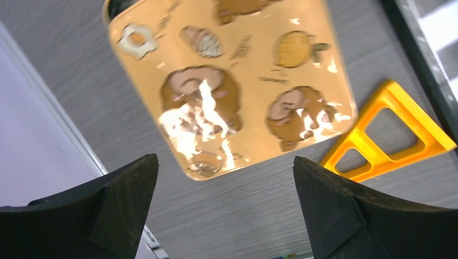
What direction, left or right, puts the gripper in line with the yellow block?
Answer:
right
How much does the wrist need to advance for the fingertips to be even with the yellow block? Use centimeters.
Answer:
9
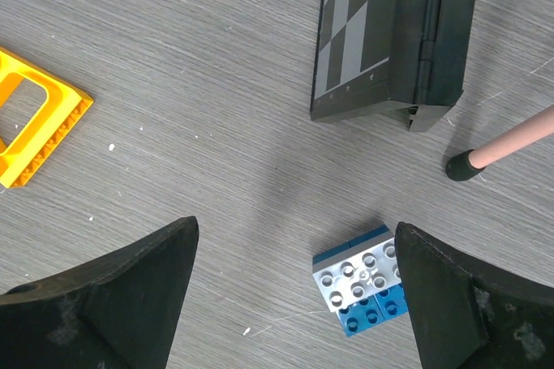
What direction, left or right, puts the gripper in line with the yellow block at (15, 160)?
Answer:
left
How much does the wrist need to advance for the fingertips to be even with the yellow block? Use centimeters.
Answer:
11
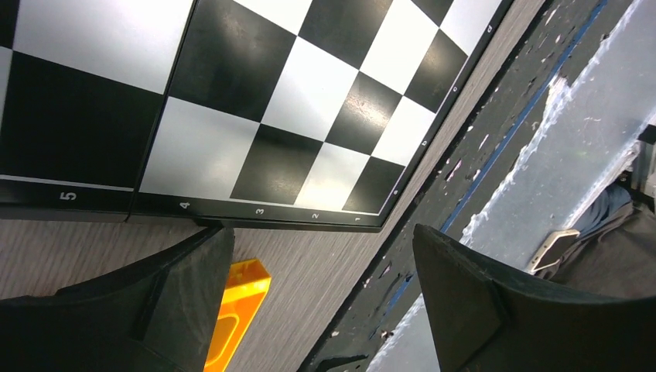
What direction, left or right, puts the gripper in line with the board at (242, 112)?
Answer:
left
